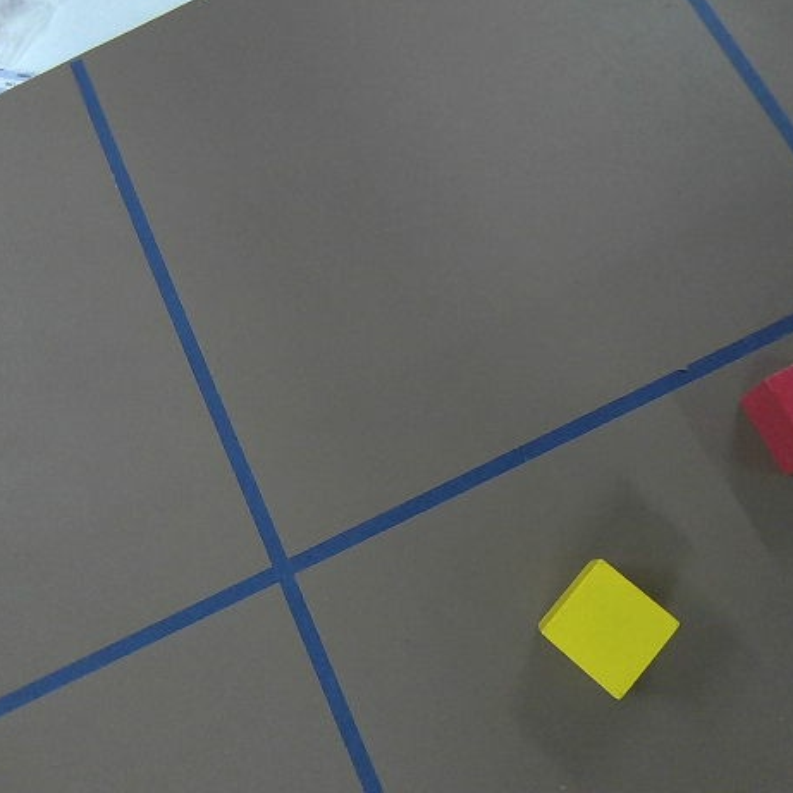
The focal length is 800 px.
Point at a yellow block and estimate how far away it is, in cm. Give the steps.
Pixel: (602, 621)
Opposite edges: (566, 592), (649, 661)
Size in pixels = √((649 - 566)² + (661 - 592)²) = 108 px
Physical size ≈ 5.2 cm
Distance = focal length · physical size / size in pixels = 800 · 5.2 / 108 = 38.5 cm
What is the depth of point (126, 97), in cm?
56.6
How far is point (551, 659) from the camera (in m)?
0.450
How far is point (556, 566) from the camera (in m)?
0.461
